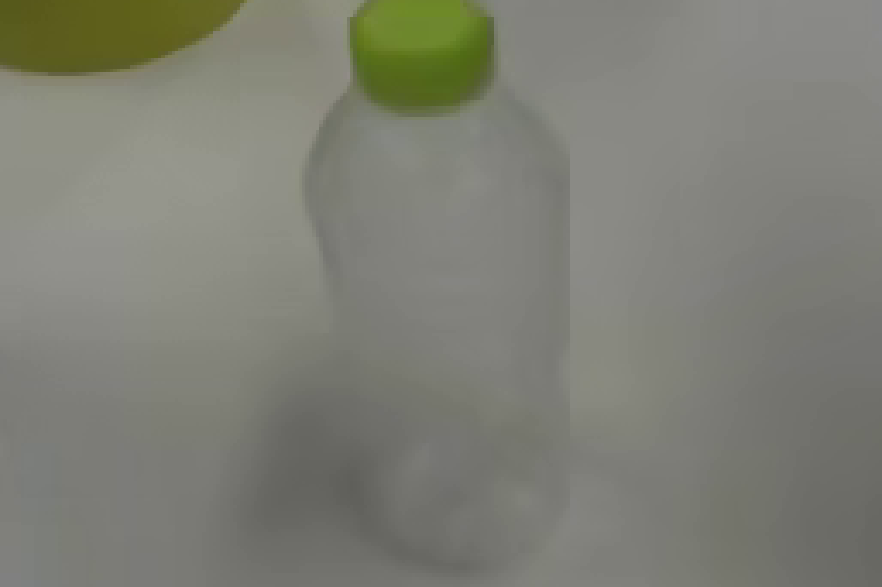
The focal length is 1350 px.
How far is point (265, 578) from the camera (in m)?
0.446
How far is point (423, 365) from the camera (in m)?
0.352
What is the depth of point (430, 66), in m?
0.288
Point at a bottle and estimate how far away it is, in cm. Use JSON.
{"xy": [441, 290], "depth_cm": 32.8}
